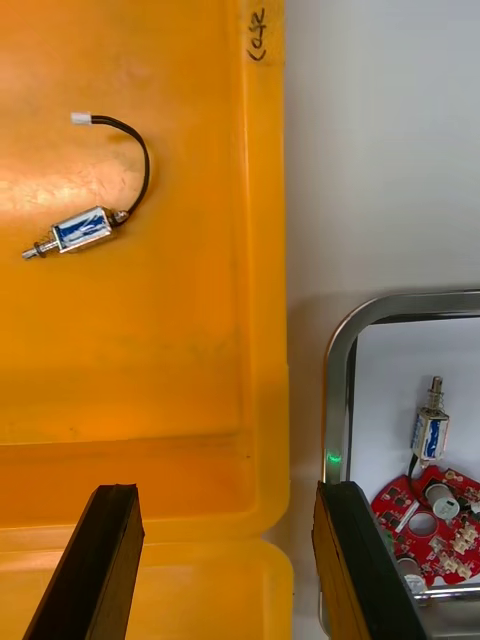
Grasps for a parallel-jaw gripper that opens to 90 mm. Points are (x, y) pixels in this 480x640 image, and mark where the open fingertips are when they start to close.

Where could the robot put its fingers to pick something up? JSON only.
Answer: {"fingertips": [[401, 410], [455, 420]]}

